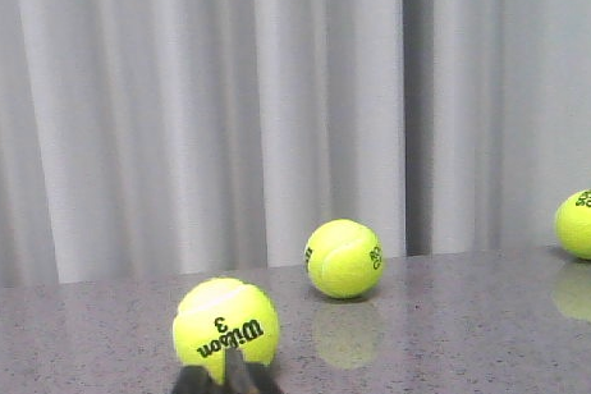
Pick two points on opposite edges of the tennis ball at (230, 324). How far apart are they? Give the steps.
Actual size ≈ 6.6 cm
Edge pixels: (175, 347), (273, 307)
Size in the image = √((273 − 175)² + (347 − 307)²) = 106 px
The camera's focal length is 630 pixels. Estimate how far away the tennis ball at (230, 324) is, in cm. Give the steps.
Distance = focal length × actual size / size in the image = 630 × 6.6 / 106 = 39.2 cm
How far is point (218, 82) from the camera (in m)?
0.639
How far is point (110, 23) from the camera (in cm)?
63.4
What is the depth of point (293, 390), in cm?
38.4
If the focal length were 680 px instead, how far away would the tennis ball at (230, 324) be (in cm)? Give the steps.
Distance = focal length × actual size / size in the image = 680 × 6.6 / 106 = 42.3 cm
